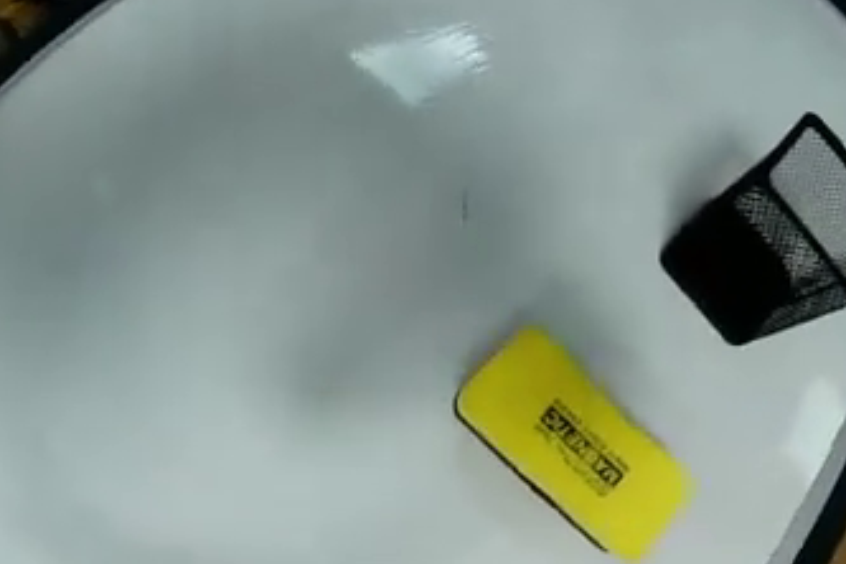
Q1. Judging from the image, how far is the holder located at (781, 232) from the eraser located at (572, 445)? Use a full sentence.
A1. Measured point to point, the holder and the eraser are 0.131 m apart.

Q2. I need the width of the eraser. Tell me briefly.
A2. For the eraser, the width is 0.051 m.

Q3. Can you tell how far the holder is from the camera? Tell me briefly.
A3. The holder sits 0.204 m from the camera.

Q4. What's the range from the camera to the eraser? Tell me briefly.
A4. The eraser is at a depth of 0.224 m.

